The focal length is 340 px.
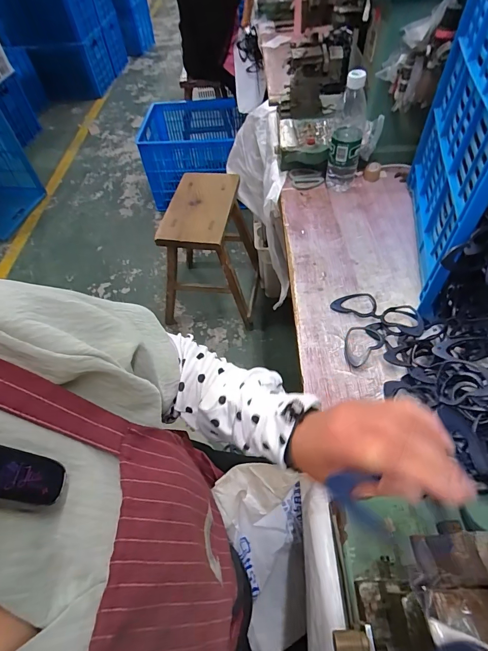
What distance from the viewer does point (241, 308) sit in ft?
4.52

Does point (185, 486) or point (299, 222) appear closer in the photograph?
point (185, 486)

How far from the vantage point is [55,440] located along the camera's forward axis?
0.21 meters

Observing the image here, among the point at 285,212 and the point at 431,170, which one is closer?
the point at 431,170

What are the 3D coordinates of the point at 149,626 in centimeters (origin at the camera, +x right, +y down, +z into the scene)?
(-6.0, 19.1, 21.9)

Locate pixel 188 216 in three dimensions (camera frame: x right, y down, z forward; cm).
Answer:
(-18.6, -36.6, 116.1)

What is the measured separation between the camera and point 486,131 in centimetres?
42.4

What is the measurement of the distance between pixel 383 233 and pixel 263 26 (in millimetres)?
1438

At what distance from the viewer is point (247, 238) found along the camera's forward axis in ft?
4.79

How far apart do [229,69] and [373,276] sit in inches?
67.94

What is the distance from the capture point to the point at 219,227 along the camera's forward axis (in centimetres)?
111.1

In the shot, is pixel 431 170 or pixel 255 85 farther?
pixel 255 85

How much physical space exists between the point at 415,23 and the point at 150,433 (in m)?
0.84

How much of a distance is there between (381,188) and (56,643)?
0.88 metres

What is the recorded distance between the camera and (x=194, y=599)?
247 millimetres

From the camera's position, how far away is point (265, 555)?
49.8 centimetres

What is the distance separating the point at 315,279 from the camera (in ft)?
2.10

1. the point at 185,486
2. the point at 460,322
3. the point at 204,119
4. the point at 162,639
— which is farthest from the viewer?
the point at 204,119

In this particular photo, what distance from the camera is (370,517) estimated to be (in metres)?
0.37

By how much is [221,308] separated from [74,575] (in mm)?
1326

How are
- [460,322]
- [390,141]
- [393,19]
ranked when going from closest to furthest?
1. [460,322]
2. [393,19]
3. [390,141]

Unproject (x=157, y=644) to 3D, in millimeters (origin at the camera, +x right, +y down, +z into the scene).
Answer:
(-55, 203, 219)

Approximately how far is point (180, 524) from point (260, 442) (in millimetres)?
96
